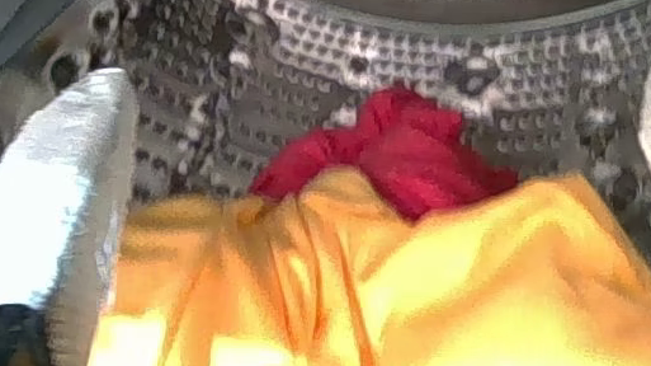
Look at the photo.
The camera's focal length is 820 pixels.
the spot at (114,13) depth (from camera) (centimeters): 51.4
range to the spot at (229,123) (centimeters): 51.3
distance camera to the spot at (465,14) (centimeters): 57.0
